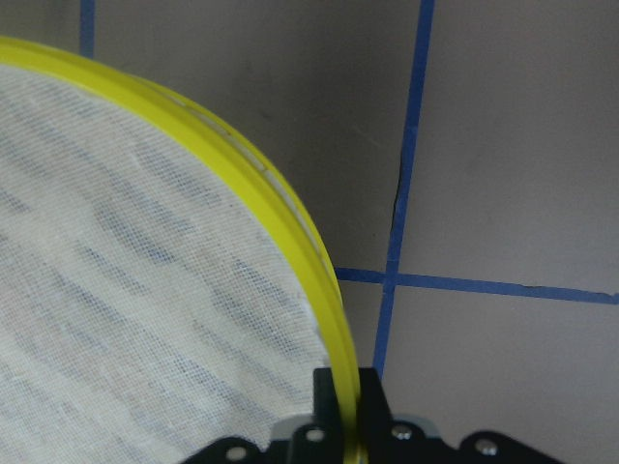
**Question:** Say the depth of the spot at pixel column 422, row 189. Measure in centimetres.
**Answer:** 34.5 cm

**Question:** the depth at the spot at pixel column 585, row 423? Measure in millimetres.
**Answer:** 391 mm

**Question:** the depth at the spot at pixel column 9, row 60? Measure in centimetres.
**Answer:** 12.1 cm

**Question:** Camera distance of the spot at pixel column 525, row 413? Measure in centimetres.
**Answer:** 38.6 cm

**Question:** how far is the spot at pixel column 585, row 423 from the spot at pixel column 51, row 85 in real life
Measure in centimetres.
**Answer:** 46.1 cm

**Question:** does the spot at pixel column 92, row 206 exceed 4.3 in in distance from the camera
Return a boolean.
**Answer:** True

